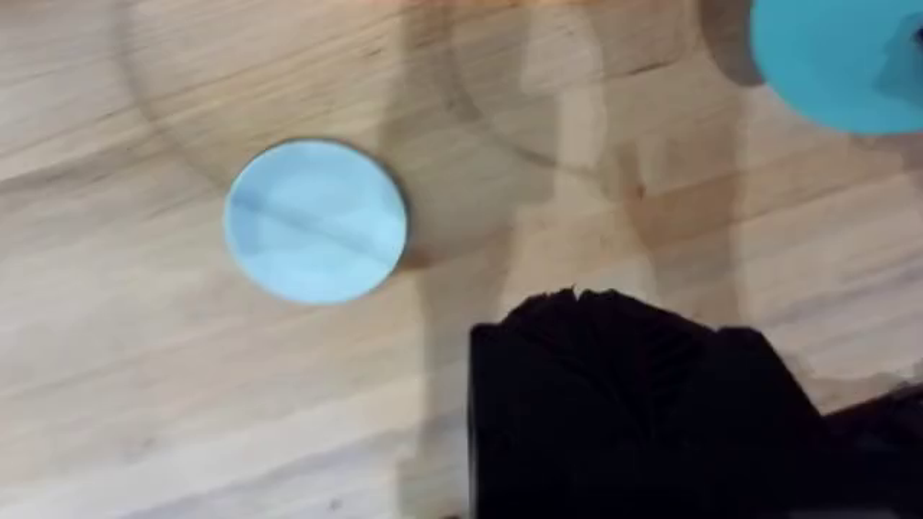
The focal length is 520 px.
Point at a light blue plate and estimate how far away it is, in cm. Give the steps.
Location: (315, 215)
Edge pixels: (224, 222), (405, 222)
Span in pixels = 405 - 224 = 181 px
Actual span ≈ 11.5 cm
Distance from the camera = focal length × actual span / span in pixels = 520 × 11.5 / 181 = 33.0 cm
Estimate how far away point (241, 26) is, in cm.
29.3
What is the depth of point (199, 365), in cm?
38.5
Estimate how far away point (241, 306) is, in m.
0.369
